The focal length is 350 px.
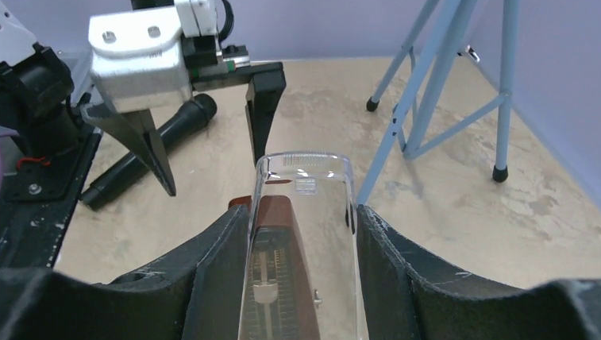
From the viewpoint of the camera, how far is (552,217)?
0.46m

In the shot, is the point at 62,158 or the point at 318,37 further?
the point at 318,37

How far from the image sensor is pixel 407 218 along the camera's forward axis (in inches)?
17.65

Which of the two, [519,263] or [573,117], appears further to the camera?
[573,117]

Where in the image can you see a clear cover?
(299, 254)

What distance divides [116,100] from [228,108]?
429 millimetres

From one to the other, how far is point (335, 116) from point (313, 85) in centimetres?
9.7

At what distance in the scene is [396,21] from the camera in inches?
28.56

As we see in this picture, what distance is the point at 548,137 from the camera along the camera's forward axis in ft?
1.86

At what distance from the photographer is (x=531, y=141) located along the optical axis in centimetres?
56.2

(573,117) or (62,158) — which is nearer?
(62,158)

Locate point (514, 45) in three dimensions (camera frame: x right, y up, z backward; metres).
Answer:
(0.225, 0.130, -0.355)

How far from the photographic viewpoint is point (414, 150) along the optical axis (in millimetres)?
478

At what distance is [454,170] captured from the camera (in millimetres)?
510

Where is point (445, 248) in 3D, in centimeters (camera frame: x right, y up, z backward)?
(17.9, -9.6, -42.0)

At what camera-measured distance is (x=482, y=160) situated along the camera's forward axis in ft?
1.73

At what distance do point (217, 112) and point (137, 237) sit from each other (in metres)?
0.25
